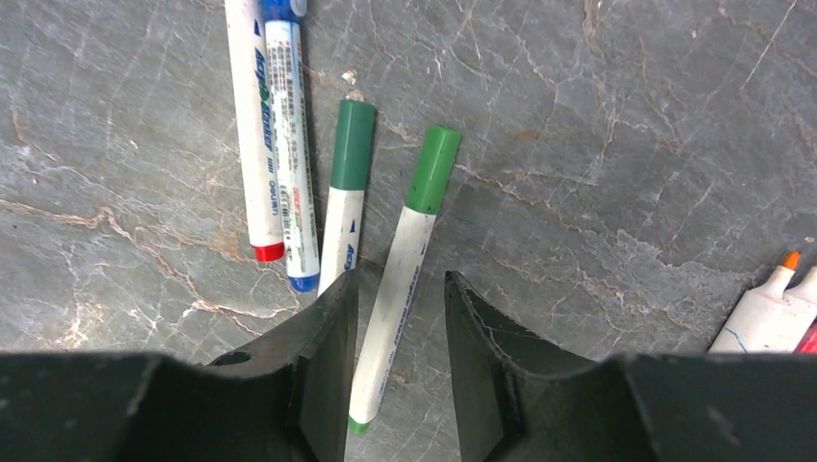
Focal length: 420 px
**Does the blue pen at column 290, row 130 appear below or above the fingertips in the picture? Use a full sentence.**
In the picture, the blue pen at column 290, row 130 is above the fingertips.

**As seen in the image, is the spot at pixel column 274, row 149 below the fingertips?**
No.

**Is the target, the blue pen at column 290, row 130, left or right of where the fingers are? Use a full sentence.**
The blue pen at column 290, row 130 lies to the gripper's left.

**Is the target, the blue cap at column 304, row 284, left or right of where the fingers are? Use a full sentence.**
The blue cap at column 304, row 284 lies to the gripper's left.

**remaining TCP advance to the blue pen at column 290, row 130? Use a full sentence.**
Looking down the gripper's axis, the fingertips are behind the blue pen at column 290, row 130 by 33 mm.

